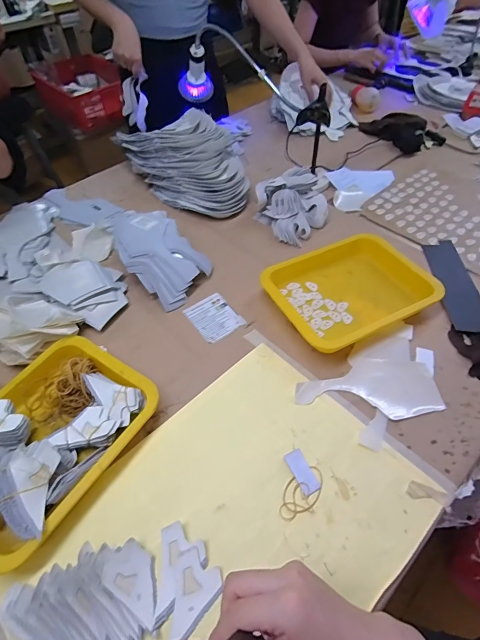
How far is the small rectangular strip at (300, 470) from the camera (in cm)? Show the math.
Opposite edges: (289, 452), (314, 493)
Real size ≈ 6.0 cm
Size in the image = √((314 - 289)² + (493 - 452)²) = 48 px
Focal length ≈ 370 px
Distance from the camera = focal length × real size / size in the image = 370 × 6.0 / 48 = 46.2 cm
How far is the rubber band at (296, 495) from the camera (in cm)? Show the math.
Opposite edges: (315, 466), (285, 521)
Real size ≈ 7.6 cm
Size in the image = √((315 - 285)² + (521 - 466)²) = 63 px
Distance from the camera = focal length × real size / size in the image = 370 × 7.6 / 63 = 44.6 cm
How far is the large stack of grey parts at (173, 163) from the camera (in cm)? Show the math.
Opposite edges: (114, 141), (238, 141)
Real size ≈ 28.8 cm
Size in the image = 238 - 114 = 124 px
Distance from the camera = focal length × real size / size in the image = 370 × 28.8 / 124 = 85.9 cm
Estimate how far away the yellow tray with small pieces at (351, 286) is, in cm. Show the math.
Opposite edges: (260, 278), (443, 295)
Real size ≈ 31.5 cm
Size in the image = √((443 - 260)² + (295 - 278)²) = 184 px
Distance from the camera = focal length × real size / size in the image = 370 × 31.5 / 184 = 63.3 cm
